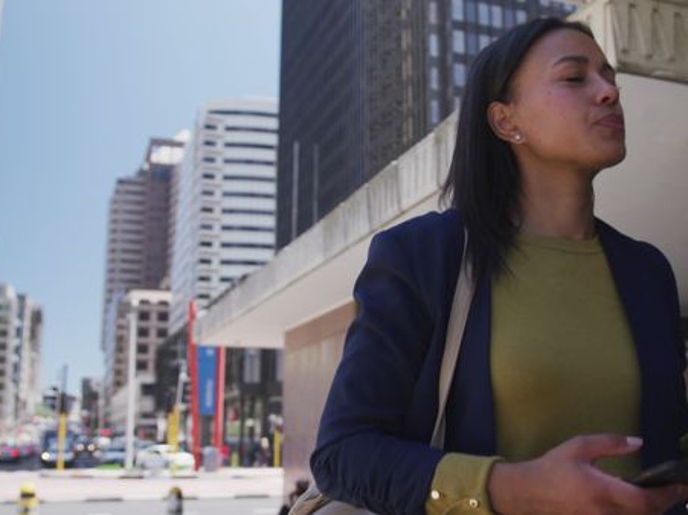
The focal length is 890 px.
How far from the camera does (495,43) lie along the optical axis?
1.77 meters

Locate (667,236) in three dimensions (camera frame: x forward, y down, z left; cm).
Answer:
(1211, -29, -449)

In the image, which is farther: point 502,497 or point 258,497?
point 258,497

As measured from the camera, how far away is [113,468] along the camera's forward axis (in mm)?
41775

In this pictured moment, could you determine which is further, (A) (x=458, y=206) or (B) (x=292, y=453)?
(B) (x=292, y=453)

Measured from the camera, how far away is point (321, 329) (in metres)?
17.5

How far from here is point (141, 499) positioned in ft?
76.1

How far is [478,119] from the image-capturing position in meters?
1.76

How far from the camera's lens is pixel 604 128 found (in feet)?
5.26

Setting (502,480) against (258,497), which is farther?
(258,497)

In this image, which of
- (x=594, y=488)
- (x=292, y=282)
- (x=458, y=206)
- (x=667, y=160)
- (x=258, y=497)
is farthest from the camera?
(x=258, y=497)

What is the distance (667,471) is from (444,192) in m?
0.87

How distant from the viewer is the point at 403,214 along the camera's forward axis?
10337 mm

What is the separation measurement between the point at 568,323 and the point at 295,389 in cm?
1782

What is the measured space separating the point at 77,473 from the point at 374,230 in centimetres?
2818

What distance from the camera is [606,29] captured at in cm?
635

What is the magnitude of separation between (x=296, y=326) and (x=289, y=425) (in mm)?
2142

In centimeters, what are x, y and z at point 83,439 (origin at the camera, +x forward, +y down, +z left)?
(6799, 1369, 1954)

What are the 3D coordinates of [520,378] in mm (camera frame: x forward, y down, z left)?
(1406, 194, -282)

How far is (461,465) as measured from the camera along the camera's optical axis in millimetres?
1275

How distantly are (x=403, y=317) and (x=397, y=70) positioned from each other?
80.0 metres

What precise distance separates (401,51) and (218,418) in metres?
47.4

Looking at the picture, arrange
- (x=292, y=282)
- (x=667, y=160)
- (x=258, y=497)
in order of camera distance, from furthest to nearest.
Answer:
(x=258, y=497), (x=292, y=282), (x=667, y=160)
